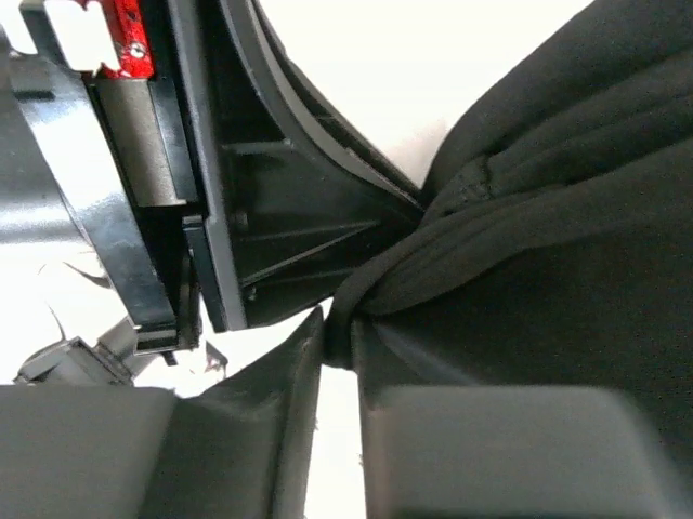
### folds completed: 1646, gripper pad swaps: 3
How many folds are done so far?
1646 folds are completed.

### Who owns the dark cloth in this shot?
Can't tell who owns it from the photo.

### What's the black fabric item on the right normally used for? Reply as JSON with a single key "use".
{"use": "being worn as clothing"}

### I'd like to know which is nearer the camera: the surface at (453, 239) or the surface at (399, 129).
I'd say the surface at (453, 239).

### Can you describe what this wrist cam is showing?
A close-up of black fabric bunched up by the gripper's dark fingers, with black mechanical parts and a bit of red on the left against a bright white background.

### Depth estimate for the clothing at pixel (564, 216), please.
111 mm, roughly.

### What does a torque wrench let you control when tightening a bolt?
The torque applied to it

### Work out how much farther the surface at (336, 483) lies from the camera than the surface at (41, 220) does.
by 413 mm

